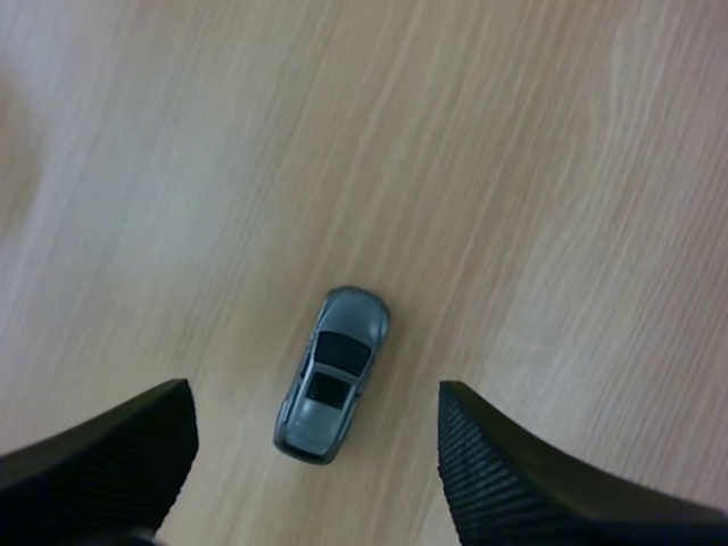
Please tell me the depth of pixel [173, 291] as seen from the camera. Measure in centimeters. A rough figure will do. around 18 centimeters
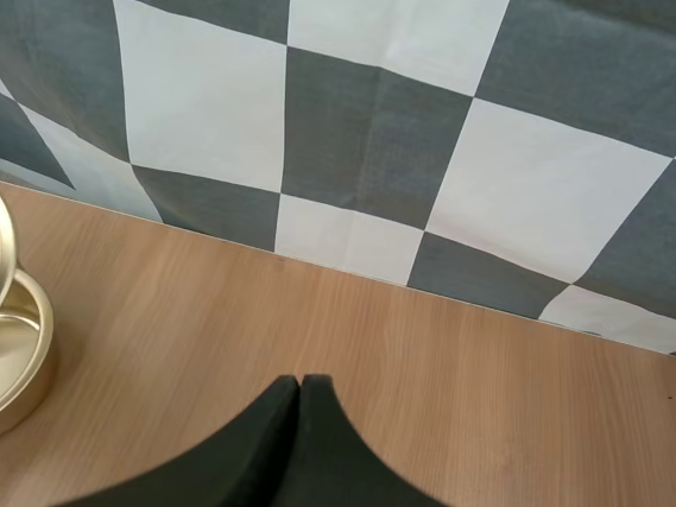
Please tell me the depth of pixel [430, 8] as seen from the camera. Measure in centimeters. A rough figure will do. around 33 centimeters
